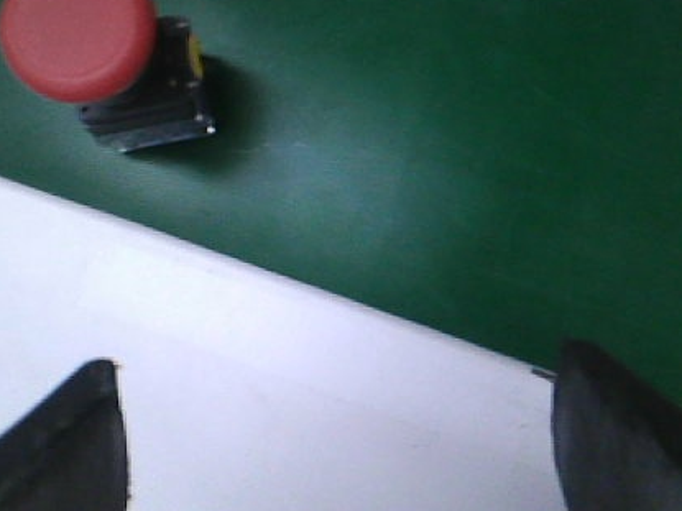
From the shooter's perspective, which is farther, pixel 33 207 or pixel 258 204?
pixel 33 207

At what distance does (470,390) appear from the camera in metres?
0.32

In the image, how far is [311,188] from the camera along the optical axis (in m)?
0.26

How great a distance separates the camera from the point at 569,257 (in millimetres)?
256

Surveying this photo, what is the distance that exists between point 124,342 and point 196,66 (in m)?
0.15

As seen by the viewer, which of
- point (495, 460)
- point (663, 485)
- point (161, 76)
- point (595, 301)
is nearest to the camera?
point (663, 485)

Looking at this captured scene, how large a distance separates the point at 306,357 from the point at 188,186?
0.10 meters

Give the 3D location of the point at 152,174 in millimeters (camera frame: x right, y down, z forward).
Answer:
(-62, -27, 265)

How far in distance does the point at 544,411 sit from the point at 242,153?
157 mm

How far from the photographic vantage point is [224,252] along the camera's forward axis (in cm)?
26.2

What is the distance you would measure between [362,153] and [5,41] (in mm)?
113

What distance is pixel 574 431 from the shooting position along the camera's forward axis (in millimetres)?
109

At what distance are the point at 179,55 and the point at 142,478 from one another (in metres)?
0.18

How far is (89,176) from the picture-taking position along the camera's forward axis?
0.873ft

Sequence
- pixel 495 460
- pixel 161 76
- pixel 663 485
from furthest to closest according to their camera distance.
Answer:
1. pixel 495 460
2. pixel 161 76
3. pixel 663 485

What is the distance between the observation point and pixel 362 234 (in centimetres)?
26.0

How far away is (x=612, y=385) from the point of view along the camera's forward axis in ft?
0.33

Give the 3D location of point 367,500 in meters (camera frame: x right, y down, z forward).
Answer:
(0.010, 0.094, 0.323)

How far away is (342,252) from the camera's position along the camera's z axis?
0.26 meters

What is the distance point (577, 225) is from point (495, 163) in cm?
3.2

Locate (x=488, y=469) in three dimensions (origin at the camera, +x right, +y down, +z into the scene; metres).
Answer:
(0.057, 0.082, 0.321)

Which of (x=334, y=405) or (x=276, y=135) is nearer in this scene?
(x=276, y=135)

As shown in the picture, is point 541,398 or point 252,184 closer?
point 252,184
